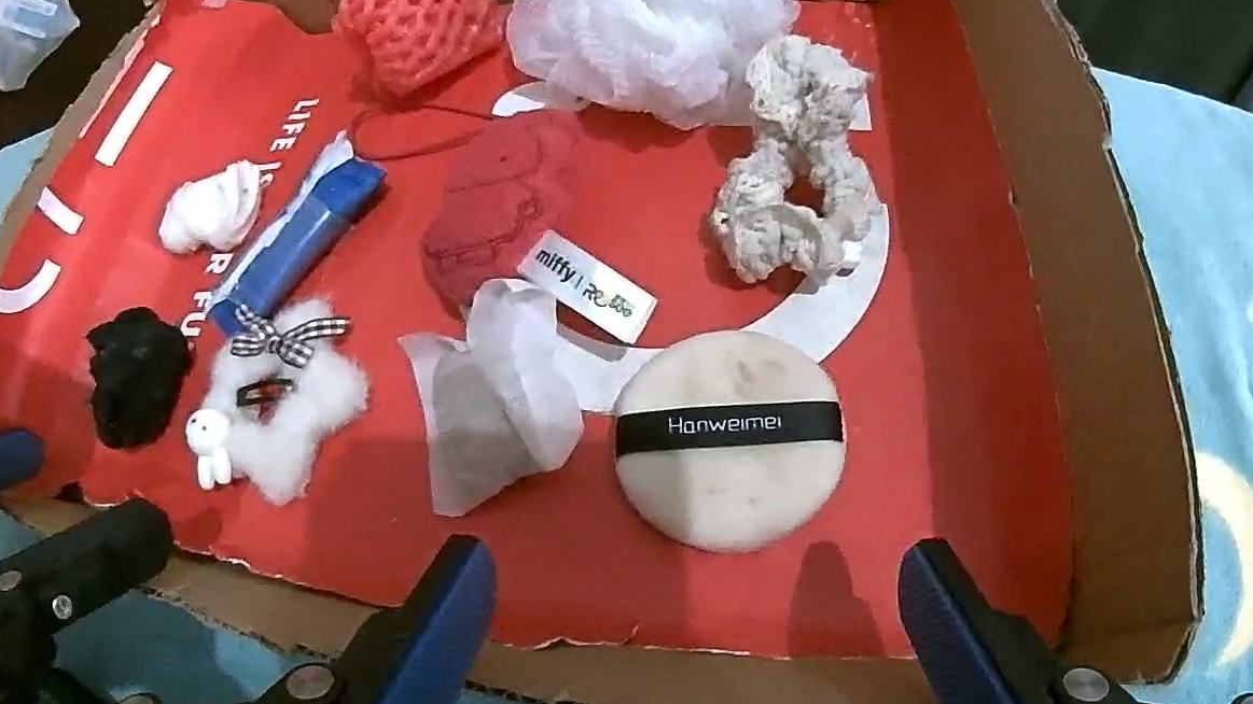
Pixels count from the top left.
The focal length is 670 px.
(1) To get the white sachet over to the beige scrunchie, would it have to go right or left in the image?
Solution: right
(2) Which way along the image's horizontal axis does the round powder puff need to go to meet the white sachet? Reply with left or right.
Solution: left
(3) The beige scrunchie won't move. To reach it, does the round powder puff go up or down in the image?
Solution: up
(4) Up or down in the image: which way must the beige scrunchie move to reach the white sachet?
Solution: down
(5) From what you can see, is the round powder puff too wide to fit between fingers opened to 98mm? Write 1 for yes and 0 for no.
Solution: 0
